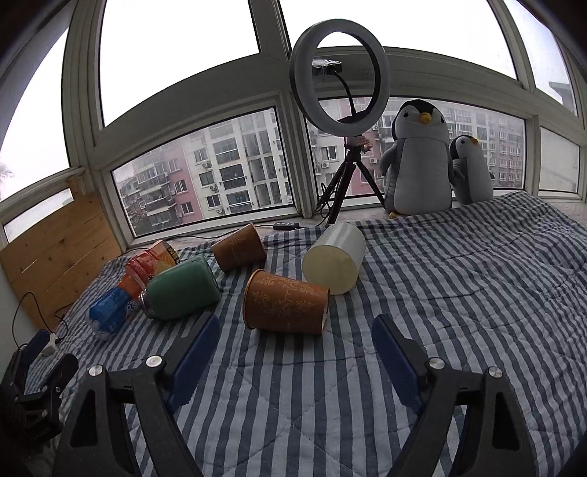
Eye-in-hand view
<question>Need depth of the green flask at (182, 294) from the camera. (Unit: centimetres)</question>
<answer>29.0 cm</answer>
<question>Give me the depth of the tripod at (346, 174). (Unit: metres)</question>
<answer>0.459 m</answer>
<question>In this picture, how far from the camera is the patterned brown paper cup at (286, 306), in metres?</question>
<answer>0.225 m</answer>
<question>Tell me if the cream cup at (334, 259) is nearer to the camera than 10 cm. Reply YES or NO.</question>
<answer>NO</answer>
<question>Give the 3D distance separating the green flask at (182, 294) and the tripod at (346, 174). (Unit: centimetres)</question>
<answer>39.3 cm</answer>
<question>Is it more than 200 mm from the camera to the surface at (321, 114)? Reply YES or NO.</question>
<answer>YES</answer>
